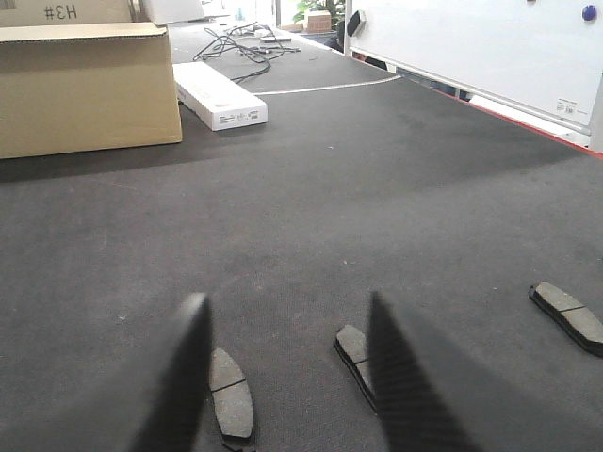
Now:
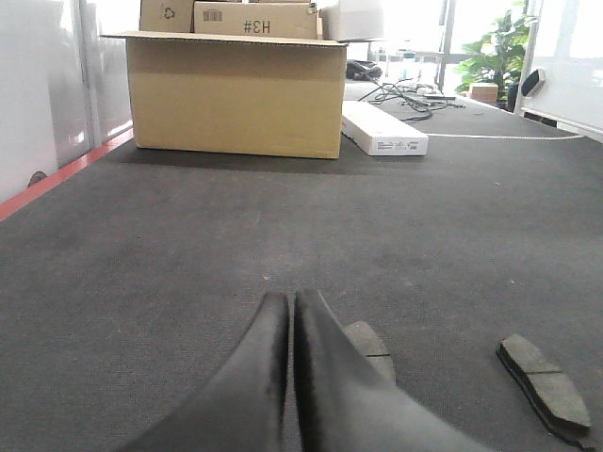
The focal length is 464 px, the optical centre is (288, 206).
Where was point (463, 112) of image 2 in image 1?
[298, 58]
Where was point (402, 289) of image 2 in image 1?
[254, 296]
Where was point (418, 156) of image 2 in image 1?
[261, 124]
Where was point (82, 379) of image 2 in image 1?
out of view
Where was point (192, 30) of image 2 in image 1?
out of view
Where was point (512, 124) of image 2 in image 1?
[341, 69]
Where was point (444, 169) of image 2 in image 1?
[284, 138]
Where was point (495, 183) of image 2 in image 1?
[329, 147]
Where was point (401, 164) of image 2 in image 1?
[245, 138]
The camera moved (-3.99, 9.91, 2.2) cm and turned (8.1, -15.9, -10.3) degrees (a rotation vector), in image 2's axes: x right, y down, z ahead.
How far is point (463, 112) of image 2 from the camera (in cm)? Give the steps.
In image 1: (298, 58)
Lens distortion: small
Corrected for the turn = (298, 58) rotated by (-8.1, 15.9, 10.3) degrees = (449, 138)
Disparity in y = 138 - 112 = 26 px
Pixels from centre = 138 - 206 = -68 px
Depth = (focal length · move down - pixels from centre · move ahead) / disparity = (464 · 9.91 - (-68) · 2.2) / 26 = (4598.24 - (-149.6)) / 26 = 4747.84 / 26 = 182.6 cm
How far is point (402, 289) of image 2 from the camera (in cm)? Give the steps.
In image 1: (254, 296)
Lens distortion: small
Corrected for the turn = (254, 296) rotated by (-8.1, 15.9, 10.3) degrees = (362, 372)
Disparity in y = 372 - 289 = 83 px
Pixels from centre = 372 - 206 = 166 px
Depth = (focal length · move down - pixels from centre · move ahead) / disparity = (464 · 9.91 - 166 · 2.2) / 83 = (4598.24 - 365.2) / 83 = 4233.04 / 83 = 51.0 cm
